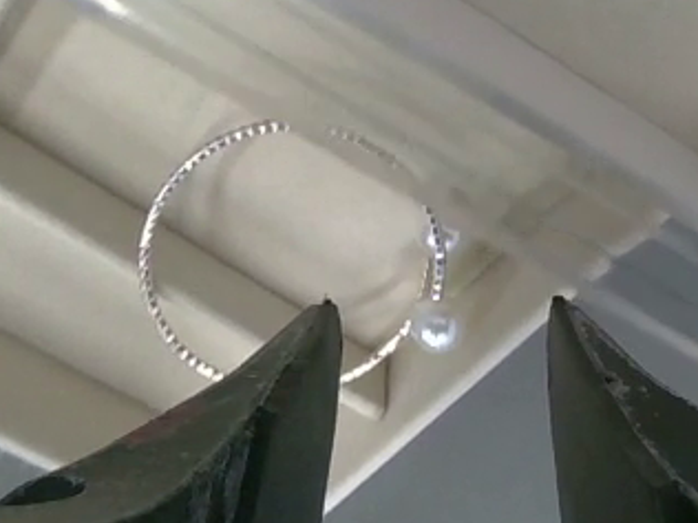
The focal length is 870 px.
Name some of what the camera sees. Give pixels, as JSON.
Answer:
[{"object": "thin silver hoop", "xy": [144, 263]}]

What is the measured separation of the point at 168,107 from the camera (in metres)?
0.171

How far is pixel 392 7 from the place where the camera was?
0.159 m

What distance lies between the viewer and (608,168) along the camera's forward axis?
0.163 m

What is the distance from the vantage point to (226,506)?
3.08 inches

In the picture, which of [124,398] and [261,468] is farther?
[124,398]

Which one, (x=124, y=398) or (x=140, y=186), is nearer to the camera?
(x=140, y=186)

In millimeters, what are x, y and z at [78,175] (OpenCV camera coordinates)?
(-52, -17, 176)

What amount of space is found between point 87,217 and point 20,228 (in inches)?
1.00

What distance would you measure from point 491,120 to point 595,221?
29 mm

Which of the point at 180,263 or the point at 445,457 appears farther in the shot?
the point at 445,457

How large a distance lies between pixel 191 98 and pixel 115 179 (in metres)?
0.024

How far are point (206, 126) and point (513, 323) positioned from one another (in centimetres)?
7.1

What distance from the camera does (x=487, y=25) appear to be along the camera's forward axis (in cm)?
16.0

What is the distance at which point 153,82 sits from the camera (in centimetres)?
16.9

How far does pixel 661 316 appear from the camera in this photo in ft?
0.668

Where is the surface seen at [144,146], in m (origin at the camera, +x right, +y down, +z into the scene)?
(-0.040, -0.023, 0.176)

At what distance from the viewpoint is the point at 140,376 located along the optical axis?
8.28 inches
